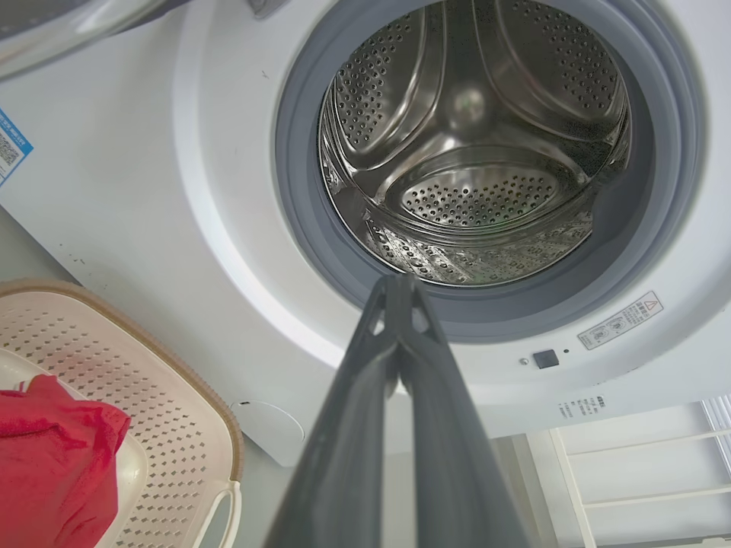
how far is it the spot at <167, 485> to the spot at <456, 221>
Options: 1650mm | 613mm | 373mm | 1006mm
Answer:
613mm
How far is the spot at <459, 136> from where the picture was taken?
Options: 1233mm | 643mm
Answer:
643mm
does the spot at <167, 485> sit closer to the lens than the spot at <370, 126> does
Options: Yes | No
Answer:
Yes
